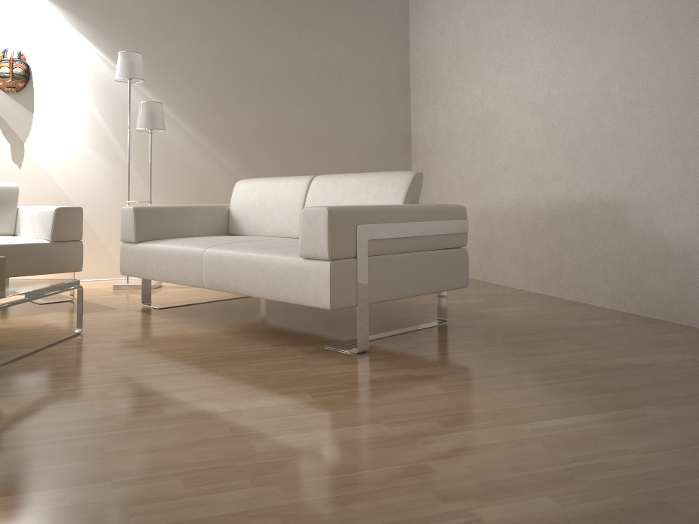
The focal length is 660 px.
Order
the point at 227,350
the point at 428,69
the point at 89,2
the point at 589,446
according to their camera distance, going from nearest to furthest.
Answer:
the point at 589,446 < the point at 227,350 < the point at 89,2 < the point at 428,69

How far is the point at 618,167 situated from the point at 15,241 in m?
3.36

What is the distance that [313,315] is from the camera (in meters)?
3.53

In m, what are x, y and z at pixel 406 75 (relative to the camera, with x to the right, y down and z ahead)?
(0.52, -1.69, 5.84)

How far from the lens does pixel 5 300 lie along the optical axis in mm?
2535

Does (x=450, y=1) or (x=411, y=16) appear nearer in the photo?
(x=450, y=1)

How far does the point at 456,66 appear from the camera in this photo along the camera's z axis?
16.6 feet

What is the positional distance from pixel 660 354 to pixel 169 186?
382 cm

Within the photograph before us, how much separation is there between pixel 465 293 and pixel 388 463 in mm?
2771

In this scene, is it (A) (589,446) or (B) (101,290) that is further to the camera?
(B) (101,290)

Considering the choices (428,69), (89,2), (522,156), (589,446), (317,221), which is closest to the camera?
(589,446)

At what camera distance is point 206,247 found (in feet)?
10.5

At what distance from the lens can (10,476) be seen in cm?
156

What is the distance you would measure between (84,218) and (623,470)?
14.6ft

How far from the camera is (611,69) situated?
11.4 ft

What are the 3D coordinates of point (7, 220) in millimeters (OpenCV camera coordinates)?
(-2203, -265, 4249)

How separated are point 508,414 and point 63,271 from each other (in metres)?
2.94

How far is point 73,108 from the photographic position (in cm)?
495

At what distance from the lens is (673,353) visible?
2644 millimetres

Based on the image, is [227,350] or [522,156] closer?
[227,350]

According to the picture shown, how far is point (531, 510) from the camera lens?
4.53 ft

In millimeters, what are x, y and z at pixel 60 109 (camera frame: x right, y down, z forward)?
(-2213, -1154, 4919)

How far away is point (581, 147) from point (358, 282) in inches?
73.6
